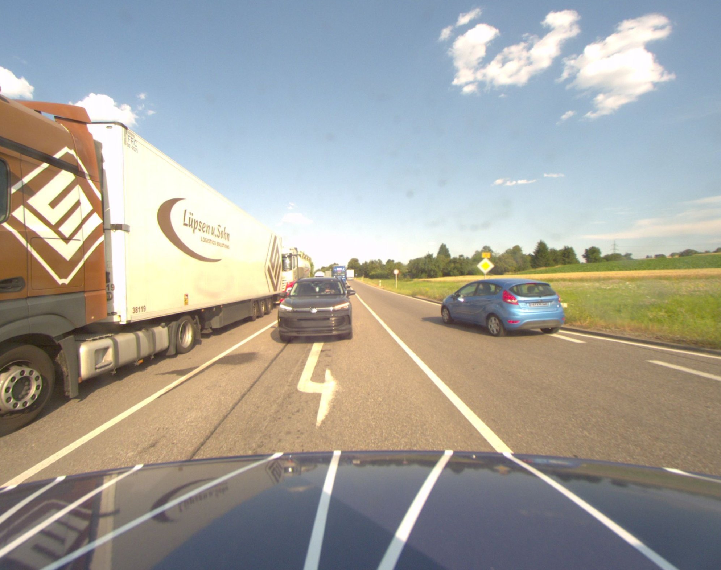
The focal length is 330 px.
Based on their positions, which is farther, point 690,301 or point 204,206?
point 690,301

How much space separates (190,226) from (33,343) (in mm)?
4189

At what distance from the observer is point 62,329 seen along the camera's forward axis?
3.80 m

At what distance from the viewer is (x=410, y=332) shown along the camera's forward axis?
10081 millimetres

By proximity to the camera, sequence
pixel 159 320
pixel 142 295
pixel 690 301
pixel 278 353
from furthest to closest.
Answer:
1. pixel 690 301
2. pixel 278 353
3. pixel 159 320
4. pixel 142 295

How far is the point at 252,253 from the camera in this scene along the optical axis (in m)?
12.0

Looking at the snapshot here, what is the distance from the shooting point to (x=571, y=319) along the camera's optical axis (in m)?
7.14

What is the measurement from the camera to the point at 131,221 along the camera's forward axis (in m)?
5.03

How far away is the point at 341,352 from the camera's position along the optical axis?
7496mm

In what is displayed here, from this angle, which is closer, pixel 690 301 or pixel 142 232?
pixel 142 232

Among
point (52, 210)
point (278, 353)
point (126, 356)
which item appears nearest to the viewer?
point (52, 210)

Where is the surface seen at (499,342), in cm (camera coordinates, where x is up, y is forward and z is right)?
(-142, 837, 336)

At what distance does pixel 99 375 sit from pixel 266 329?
6827mm

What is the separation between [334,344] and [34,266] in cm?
604

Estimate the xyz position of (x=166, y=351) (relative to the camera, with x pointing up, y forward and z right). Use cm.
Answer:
(-130, 614, -378)

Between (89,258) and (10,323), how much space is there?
1.32 meters

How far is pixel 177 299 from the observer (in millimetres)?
6426

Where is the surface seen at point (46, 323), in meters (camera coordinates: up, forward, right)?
(-0.44, 3.55, -3.62)

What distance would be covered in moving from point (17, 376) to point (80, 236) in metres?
1.81

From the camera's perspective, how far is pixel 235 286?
33.0ft

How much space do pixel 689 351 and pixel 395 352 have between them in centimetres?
568

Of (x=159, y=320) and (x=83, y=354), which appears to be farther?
(x=159, y=320)

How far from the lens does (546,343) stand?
714cm
